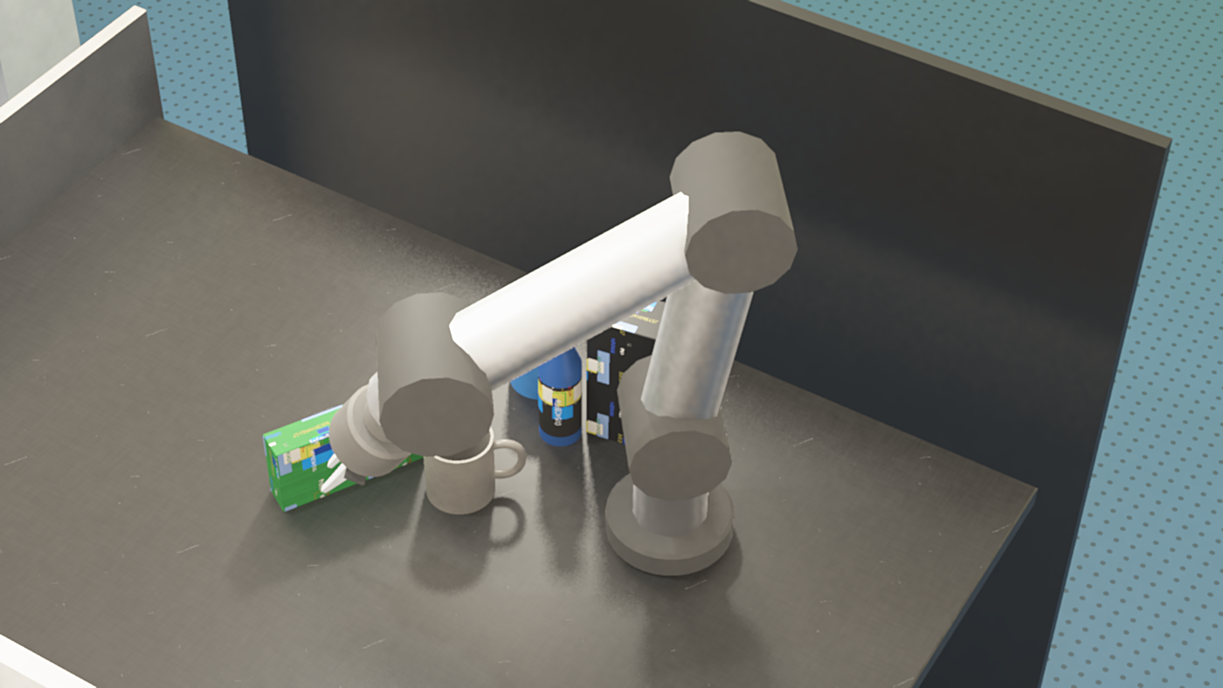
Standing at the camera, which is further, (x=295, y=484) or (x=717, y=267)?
(x=295, y=484)

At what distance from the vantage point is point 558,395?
253.9 centimetres

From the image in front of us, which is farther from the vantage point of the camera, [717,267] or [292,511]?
[292,511]

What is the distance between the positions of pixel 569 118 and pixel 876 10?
5.826 feet

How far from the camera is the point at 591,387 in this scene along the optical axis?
255.7cm

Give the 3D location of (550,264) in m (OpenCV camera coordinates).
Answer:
(-0.059, -0.077, 2.164)

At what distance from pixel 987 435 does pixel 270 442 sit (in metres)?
0.933

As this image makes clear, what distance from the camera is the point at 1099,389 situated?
8.787 ft

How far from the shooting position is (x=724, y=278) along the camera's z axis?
7.106 feet

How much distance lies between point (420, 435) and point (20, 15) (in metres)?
2.281

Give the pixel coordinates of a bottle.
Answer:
(561, 398)

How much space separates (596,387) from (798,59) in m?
0.457

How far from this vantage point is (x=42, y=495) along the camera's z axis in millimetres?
2534

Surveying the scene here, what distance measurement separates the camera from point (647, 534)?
2455mm

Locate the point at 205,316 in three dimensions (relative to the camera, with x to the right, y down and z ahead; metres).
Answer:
(-0.504, -0.034, 2.750)

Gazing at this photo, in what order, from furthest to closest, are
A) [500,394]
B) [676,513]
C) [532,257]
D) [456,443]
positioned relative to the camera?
1. [532,257]
2. [500,394]
3. [676,513]
4. [456,443]

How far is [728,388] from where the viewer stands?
2.670 metres

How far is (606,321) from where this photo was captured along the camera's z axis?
2157mm
